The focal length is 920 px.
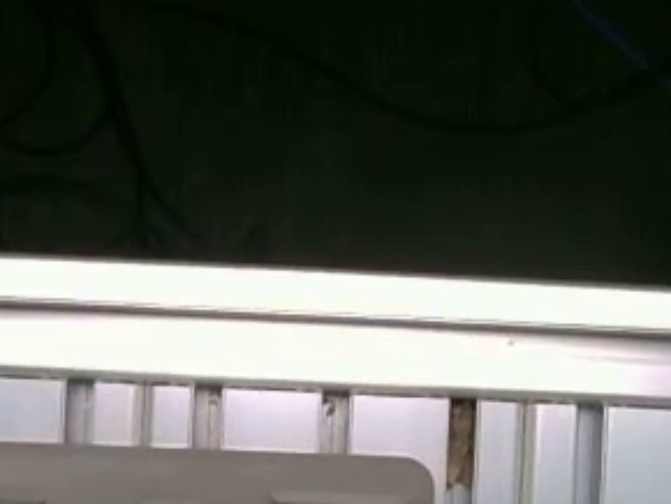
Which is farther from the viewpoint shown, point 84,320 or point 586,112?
point 586,112

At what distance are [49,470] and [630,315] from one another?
0.606ft

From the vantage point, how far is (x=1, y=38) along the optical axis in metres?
1.135

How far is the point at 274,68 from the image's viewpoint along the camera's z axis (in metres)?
1.141

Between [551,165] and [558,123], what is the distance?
2.03 inches

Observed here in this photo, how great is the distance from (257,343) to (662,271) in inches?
37.65

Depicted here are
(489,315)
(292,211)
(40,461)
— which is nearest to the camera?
(40,461)

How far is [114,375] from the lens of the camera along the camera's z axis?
0.913ft

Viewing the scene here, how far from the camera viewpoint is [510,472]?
0.282 m

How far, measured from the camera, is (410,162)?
1135 mm

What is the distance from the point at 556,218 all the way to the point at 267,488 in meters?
0.923

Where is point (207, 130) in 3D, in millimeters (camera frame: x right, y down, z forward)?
(-156, -144, 1127)

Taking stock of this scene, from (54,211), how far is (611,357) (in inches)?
36.54

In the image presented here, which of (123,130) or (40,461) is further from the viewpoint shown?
(123,130)

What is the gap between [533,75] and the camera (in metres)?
1.158

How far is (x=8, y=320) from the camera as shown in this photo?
0.279m

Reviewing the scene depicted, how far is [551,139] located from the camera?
1150mm

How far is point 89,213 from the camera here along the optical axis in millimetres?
1109

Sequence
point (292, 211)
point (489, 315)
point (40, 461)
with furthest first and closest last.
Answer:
point (292, 211) > point (489, 315) > point (40, 461)

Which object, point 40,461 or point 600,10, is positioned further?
point 600,10

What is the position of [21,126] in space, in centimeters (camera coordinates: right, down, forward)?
(-38.1, -15.1, 112.2)

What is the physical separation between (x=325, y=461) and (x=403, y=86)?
3.007 feet

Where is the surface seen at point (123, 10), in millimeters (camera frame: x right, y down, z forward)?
(-258, -290, 1142)
